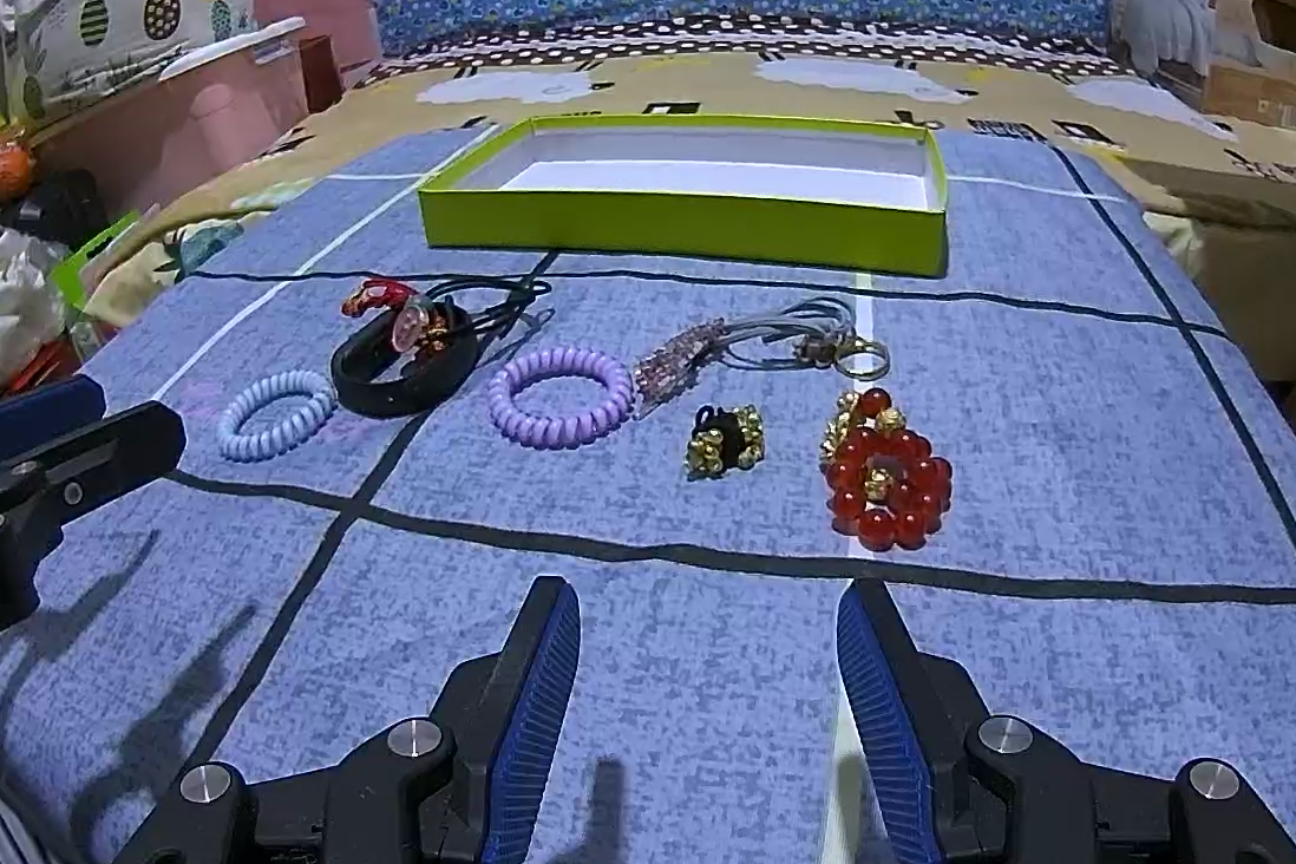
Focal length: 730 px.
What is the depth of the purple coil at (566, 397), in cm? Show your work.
Real size ≈ 5.2 cm
Opposite edges: (488, 397), (632, 397)
Size in pixels = 632 − 488 = 144 px
Distance = focal length × real size / size in pixels = 730 × 5.2 / 144 = 26.4 cm
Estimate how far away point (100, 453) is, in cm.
12.4
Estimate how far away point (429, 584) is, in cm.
18.9
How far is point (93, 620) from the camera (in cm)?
17.0
